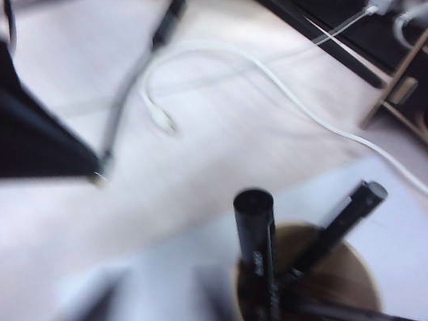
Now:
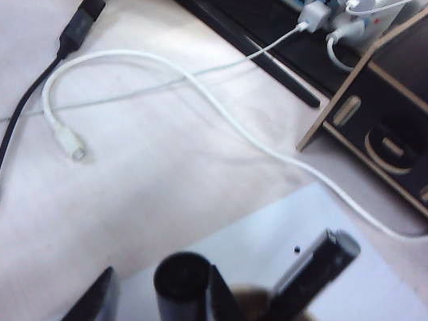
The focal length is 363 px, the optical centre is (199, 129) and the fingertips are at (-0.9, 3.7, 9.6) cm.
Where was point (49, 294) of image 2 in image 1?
[150, 228]
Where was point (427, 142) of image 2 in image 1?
out of view
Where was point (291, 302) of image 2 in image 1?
[331, 232]
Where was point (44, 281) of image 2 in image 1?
[148, 219]
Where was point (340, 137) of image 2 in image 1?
[399, 115]
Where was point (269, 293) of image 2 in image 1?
[316, 226]
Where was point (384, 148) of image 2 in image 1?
out of view
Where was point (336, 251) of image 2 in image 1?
[367, 194]
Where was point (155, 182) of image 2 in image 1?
[229, 152]
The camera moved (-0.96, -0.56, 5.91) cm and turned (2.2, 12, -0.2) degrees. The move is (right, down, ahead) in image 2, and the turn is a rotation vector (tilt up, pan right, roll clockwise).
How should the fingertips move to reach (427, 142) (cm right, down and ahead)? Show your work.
Same point in image 1: out of view, so can't triangulate
Depth ≈ 24.9 cm
Right of the camera = (x − centre x) × depth / focal length = (427 − 199) × 24.9 / 363 = 15.6 cm
Down from the camera = (y − centre y) × depth / focal length = (142 − 129) × 24.9 / 363 = 0.9 cm
Offset = (right, down, depth) − fingertips = (15.6, 0.9, 24.9) − (-0.9, 3.7, 9.6) = (16.5, -2.8, 15.3) cm
Would the fingertips close on that exact spot? no
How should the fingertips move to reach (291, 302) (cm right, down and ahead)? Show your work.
Same point in image 1: (331, 232)
Lens distortion: small
Without the rotation = (331, 232) rotated by (-2.2, -12, 0.2) degrees = (251, 242)
Shift in y = 242 − 302 = -60 px
Pixels from centre = 242 − 129 = 113 px
Depth = (focal length × move down − pixels from centre × move ahead) / shift = (363 × (-0.56) − 113 × 5.91) / (-60) = (-203.28 − 667.83) / (-60) = -871.11 / (-60) = 14.5 cm
Right of the camera = (x − centre x) × depth / focal length = (291 − 199) × 14.5 / 363 = 3.7 cm
Down from the camera = (y − centre y) × depth / focal length = (302 − 129) × 14.5 / 363 = 6.9 cm
Offset = (right, down, depth) − fingertips = (3.7, 6.9, 14.5) − (-0.9, 3.7, 9.6) = (4.6, 3.2, 4.9) cm
Would the fingertips close on that exact spot? no
